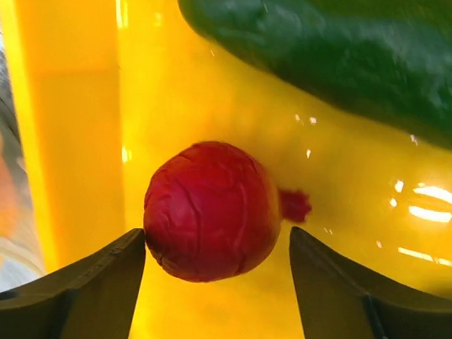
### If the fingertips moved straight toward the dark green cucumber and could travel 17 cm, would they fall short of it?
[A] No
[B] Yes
A

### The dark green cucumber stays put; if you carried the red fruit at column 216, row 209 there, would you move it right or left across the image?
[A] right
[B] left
A

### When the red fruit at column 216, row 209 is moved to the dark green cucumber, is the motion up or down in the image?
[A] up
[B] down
A

